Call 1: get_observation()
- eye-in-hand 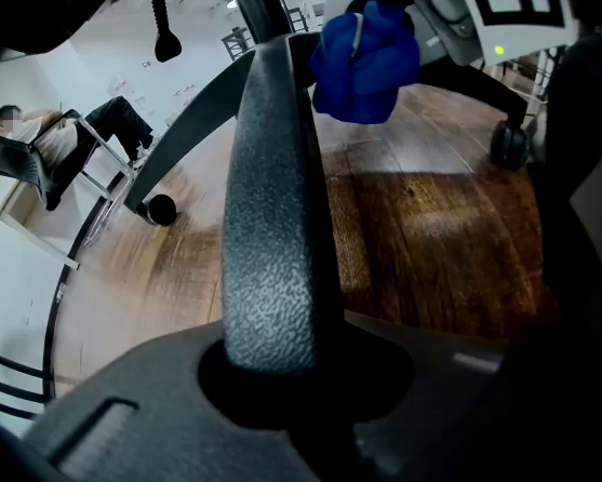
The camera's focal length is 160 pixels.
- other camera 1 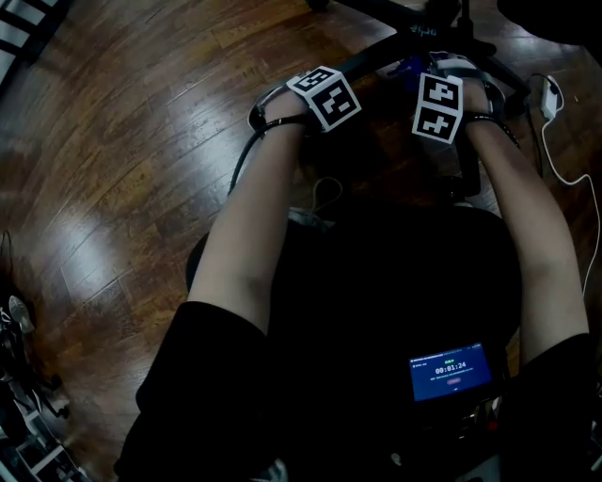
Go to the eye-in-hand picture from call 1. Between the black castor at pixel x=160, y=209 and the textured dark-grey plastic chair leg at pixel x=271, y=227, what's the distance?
They're about 31.2 centimeters apart.
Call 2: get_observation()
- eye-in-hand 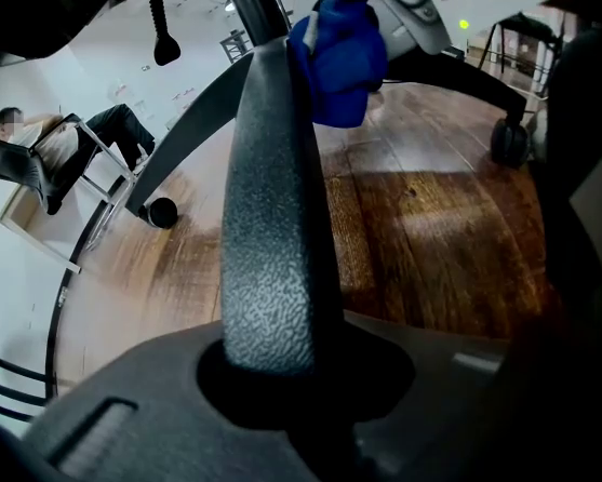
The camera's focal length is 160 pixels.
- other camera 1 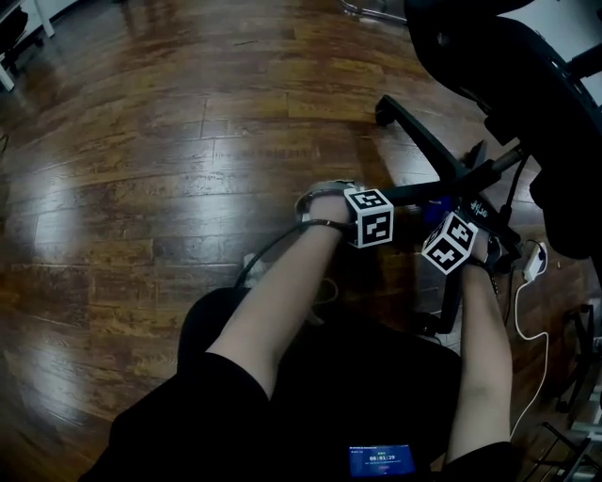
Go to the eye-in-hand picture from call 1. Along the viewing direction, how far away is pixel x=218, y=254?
The depth is 19.4 centimeters.
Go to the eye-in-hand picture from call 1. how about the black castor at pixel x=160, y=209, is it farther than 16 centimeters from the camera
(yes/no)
yes
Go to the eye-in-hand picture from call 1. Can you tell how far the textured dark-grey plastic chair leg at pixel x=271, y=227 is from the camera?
That's 8.4 centimeters.
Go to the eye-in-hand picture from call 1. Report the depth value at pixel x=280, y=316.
7.6 centimeters or so.
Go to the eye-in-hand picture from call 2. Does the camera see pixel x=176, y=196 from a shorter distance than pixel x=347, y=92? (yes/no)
no
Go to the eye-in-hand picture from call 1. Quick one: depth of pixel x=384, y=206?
About 15.9 centimeters from the camera.
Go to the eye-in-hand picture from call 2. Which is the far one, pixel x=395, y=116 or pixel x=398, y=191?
Pixel x=395, y=116, I'd say.
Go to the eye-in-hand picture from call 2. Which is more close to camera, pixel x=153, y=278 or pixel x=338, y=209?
Pixel x=338, y=209 is closer to the camera.
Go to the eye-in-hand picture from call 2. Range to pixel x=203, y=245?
Its depth is about 21.5 centimeters.
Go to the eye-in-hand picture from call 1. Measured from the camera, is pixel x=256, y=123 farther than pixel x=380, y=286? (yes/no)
no
